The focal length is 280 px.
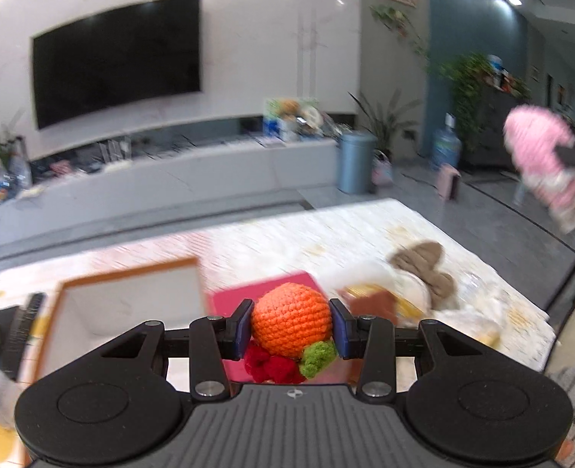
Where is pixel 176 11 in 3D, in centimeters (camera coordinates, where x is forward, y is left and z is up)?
(122.2, 67.7, 133.8)

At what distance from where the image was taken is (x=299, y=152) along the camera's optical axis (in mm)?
1816

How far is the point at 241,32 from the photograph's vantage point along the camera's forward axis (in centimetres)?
150.9

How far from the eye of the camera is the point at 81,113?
1.327 m

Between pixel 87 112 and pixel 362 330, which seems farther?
pixel 87 112

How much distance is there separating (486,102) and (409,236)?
2.529m

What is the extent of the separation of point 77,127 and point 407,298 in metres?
2.058

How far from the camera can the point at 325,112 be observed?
6.529ft

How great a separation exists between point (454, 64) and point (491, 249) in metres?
1.854

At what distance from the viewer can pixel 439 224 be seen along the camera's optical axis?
150.1 cm

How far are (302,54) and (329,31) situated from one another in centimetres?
28.5

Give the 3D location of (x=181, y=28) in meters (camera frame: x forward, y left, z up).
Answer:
(1.296, 0.645, 1.232)

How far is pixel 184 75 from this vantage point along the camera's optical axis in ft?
4.794

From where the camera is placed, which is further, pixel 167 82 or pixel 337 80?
pixel 337 80

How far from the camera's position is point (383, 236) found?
60.6 cm

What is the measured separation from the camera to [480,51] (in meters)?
2.022

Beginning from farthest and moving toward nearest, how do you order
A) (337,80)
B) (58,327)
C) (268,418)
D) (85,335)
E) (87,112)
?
(337,80) → (87,112) → (85,335) → (58,327) → (268,418)

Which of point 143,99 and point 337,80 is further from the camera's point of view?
point 337,80

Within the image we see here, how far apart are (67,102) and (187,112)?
0.850 meters

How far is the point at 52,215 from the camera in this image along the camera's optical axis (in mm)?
1405

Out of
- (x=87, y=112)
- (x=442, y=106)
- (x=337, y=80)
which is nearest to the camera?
(x=87, y=112)

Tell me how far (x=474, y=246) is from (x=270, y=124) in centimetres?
150.9

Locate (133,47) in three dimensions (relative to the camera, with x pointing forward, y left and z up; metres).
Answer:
(1.251, 0.930, 1.123)
